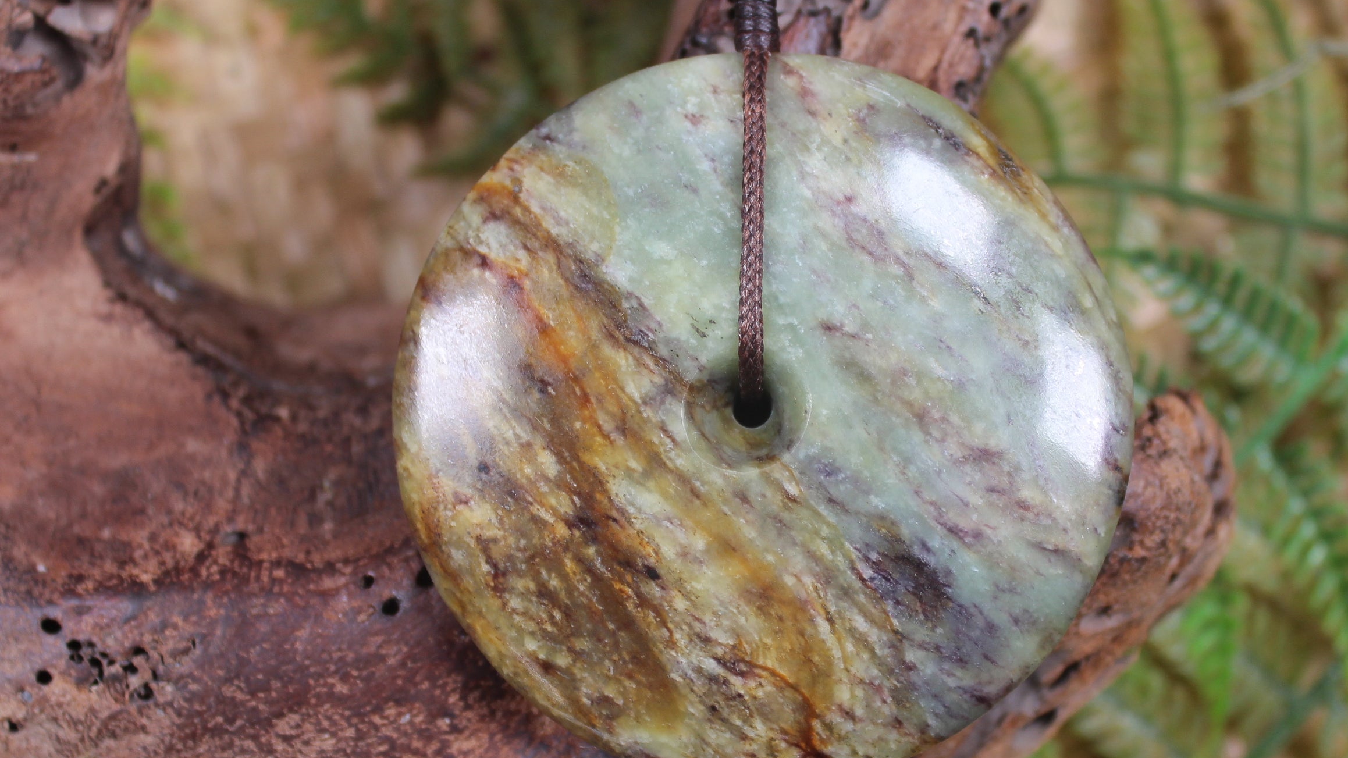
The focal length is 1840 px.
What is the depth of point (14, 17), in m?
0.131
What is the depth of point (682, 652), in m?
0.124
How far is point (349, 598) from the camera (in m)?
0.133
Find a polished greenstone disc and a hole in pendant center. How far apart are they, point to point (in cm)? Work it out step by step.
Polished greenstone disc: at (807, 504), depth ~ 12.4 cm
Hole in pendant center: at (744, 418), depth ~ 12.6 cm
Offset in the image plane ~ 0.7 cm
Depth offset = 12.6 - 12.4 = 0.2 cm
Total distance = sqrt(offset in the image plane**2 + depth offset**2) = sqrt(0.7**2 + 0.2**2) = 0.7 cm
